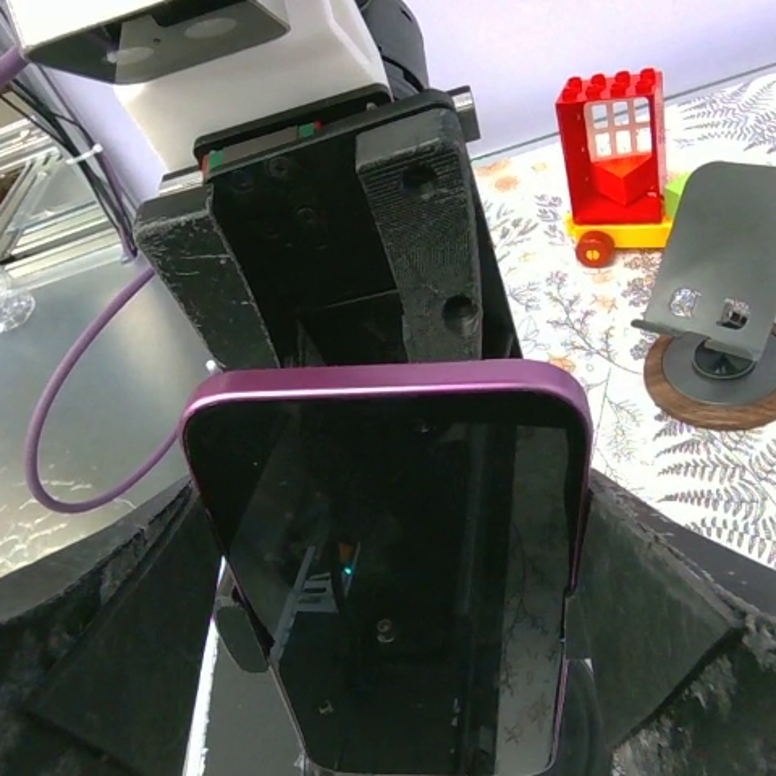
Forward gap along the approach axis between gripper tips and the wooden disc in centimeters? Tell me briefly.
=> Around 17.2 centimeters to go.
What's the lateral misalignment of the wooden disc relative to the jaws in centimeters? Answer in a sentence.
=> I'd say 17.9 centimeters right.
